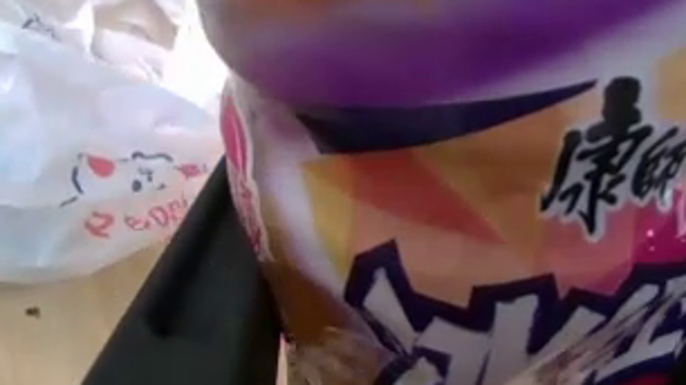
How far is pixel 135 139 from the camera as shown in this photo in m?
0.23

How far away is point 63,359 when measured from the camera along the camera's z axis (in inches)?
10.33

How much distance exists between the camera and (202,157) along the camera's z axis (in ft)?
0.85

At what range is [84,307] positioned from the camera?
0.28 meters

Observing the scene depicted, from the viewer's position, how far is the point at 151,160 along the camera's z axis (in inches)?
9.43

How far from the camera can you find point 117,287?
30.3 cm

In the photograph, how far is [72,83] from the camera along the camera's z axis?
0.704ft

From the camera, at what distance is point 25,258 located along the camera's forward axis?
8.97 inches

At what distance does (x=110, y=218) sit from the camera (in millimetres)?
238
